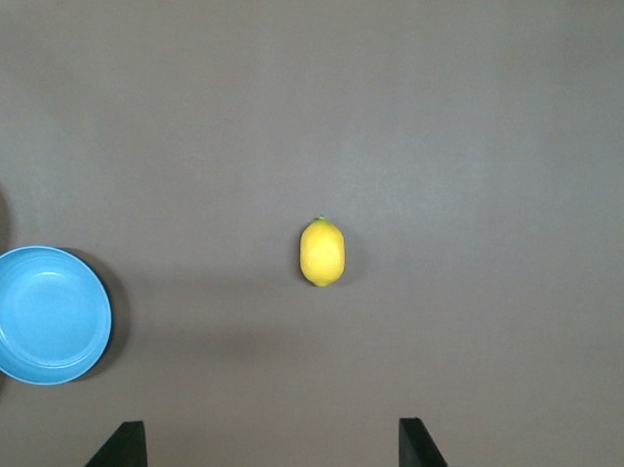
Measured from the fingertips, the lemon is 39.3 centimeters away.
